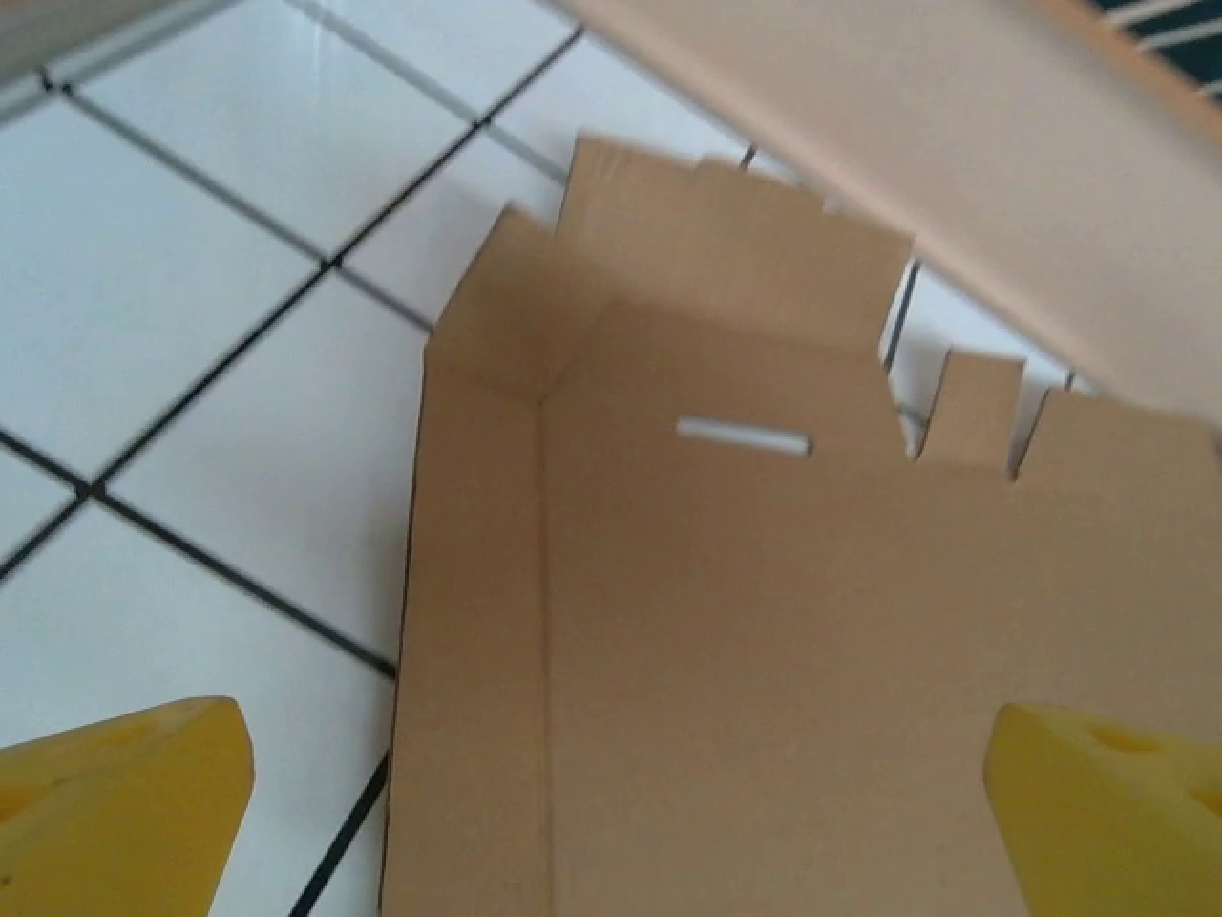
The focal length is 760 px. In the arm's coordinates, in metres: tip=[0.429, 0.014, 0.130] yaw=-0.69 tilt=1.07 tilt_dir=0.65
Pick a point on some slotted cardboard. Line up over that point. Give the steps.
Slotted cardboard: at (707, 677)
Going straight down, the gripper lands at: (438, 828)
Error right in the picture ≈ 0.078 m
Error up in the picture ≈ 0.048 m
Picture right, in the arm's axes = (cos(yaw), sin(yaw)) = (cos(-0.69), sin(-0.69)) = (0.771, -0.637)
Picture up, in the arm's axes = (-sin(yaw), cos(yaw)) = (0.637, 0.771)
Move = error right * picture right + error up * picture up = 0.078 * (0.771, -0.637) + 0.048 * (0.637, 0.771) = (0.091, -0.013) m
Goal = tip + move = (0.429, 0.014) + (0.091, -0.013) = (0.520, 0.001) m
Distance to move = sqrt(0.091^2 + (-0.013)^2) = 0.092 m
Lined up before moving (within 0.02 m)? 0.092 >= 0.02, so no
